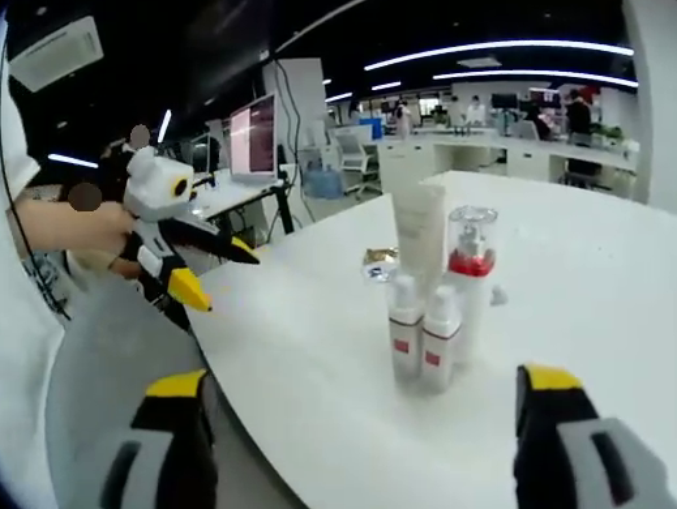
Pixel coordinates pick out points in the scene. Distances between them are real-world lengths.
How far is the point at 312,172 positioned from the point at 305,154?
526 mm

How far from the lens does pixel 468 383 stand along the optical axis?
23.4 cm

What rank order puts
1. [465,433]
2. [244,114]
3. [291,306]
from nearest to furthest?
[465,433] < [291,306] < [244,114]

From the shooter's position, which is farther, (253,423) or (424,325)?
(253,423)

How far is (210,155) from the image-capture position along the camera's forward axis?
137.9cm

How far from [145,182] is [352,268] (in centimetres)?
36.8

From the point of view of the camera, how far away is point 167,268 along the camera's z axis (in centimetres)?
22.7

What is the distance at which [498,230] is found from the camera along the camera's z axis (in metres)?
0.526

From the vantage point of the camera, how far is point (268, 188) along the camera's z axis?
67.0 centimetres

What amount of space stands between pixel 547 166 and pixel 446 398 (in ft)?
7.480

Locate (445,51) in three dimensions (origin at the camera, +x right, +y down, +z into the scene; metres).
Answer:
(1.808, -3.630, 3.596)

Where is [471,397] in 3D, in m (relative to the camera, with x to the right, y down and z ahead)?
(0.127, 0.142, 0.218)

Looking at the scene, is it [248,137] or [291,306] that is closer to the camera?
[291,306]

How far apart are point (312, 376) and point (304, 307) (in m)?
0.141

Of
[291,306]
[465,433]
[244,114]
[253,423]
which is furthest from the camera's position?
[244,114]

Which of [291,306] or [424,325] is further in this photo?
[291,306]

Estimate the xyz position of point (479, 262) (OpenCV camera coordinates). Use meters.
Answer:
(0.115, 0.007, 0.202)

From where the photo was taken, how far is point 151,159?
0.773ft

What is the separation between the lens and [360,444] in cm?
20.1

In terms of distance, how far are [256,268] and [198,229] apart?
0.266 meters

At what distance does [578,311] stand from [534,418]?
1.115 feet

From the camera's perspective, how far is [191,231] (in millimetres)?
302

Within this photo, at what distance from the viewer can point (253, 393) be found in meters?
0.273
